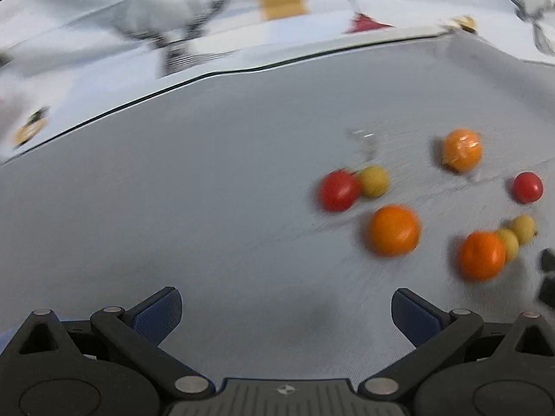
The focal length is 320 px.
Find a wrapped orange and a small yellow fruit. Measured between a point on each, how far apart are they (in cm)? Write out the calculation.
Wrapped orange: at (463, 150), depth: about 24.7 cm
Small yellow fruit: at (373, 181), depth: about 24.5 cm
Offset across the image: about 9.0 cm
Depth offset = 24.7 - 24.5 = 0.2 cm
Distance = sqrt(offset across the image^2 + depth offset^2) = sqrt(9.0^2 + 0.2^2) = 9.0 cm
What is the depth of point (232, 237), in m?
0.244
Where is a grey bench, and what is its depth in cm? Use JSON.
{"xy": [167, 205], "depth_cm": 26.2}
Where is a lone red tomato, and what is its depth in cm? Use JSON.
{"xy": [526, 187], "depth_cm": 23.8}
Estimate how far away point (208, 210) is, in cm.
25.7
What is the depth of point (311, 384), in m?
0.061
